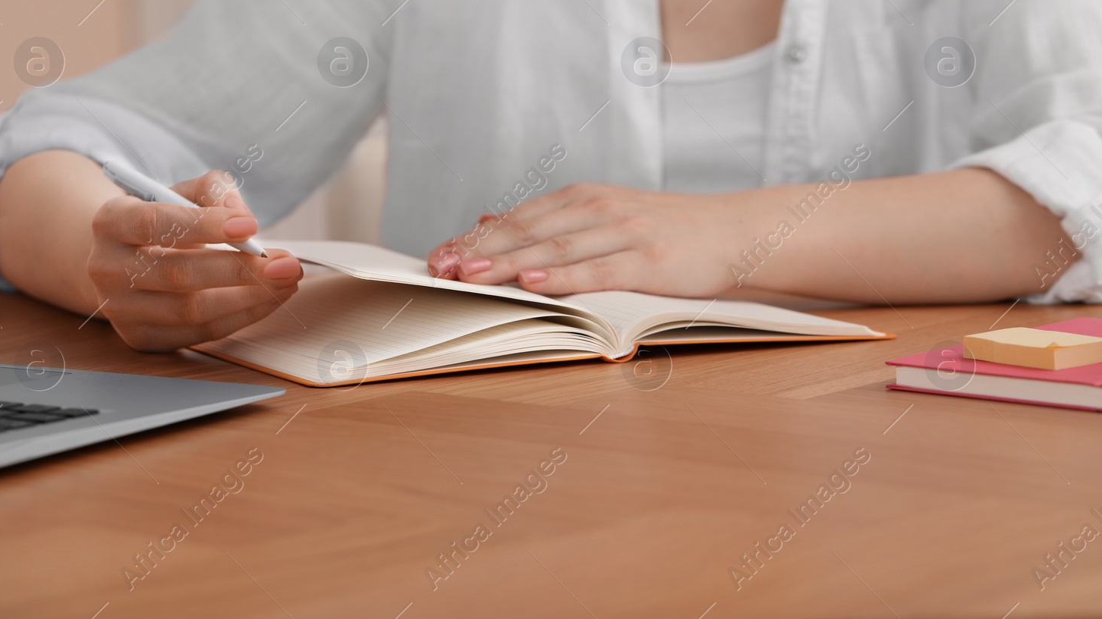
Report the depth value at the white pen. Use a full sentence.
In this image, the depth of the white pen is roughly 71.8 cm.

Give the true size of the open notebook at pixel (477, 323) along its longest axis. Use a full sentence.
The maximum extent of the open notebook at pixel (477, 323) is roughly 28.4 cm.

